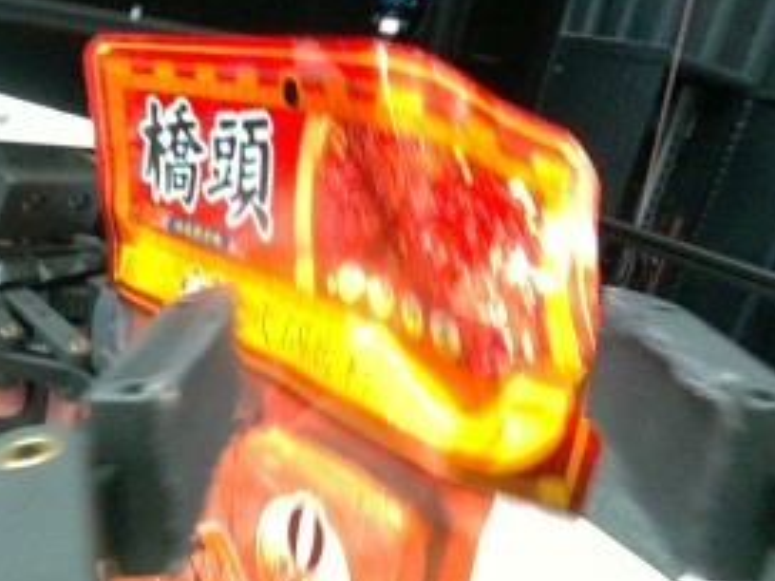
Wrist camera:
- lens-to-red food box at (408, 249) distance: 0.15 metres
